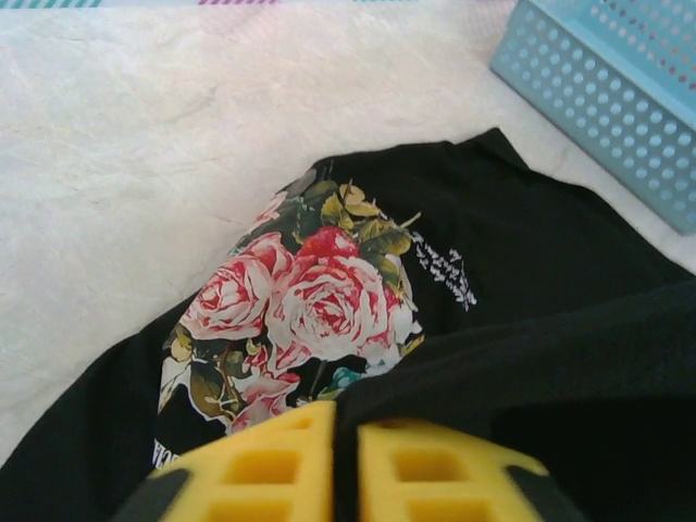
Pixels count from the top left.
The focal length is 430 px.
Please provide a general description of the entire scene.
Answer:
A black piece of fabric with a printed design of pink roses and leaves lies on a pale surface. A light blue perforated plastic container stands in the upper right corner. Two yellow gripper fingers extend into the view from the bottom edge, with part of the fabric between them.
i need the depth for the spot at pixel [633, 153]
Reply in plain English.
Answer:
The picture puts the spot at pixel [633, 153] at a depth of 39.9 centimeters.
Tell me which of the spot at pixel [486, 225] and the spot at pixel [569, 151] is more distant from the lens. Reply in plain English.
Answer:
As for the spot at pixel [486, 225] and the spot at pixel [569, 151], the farther away is the spot at pixel [569, 151].
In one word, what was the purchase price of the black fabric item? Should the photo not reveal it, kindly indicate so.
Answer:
Unknown
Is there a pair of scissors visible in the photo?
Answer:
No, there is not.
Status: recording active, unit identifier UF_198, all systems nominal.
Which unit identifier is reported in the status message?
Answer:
UF_198
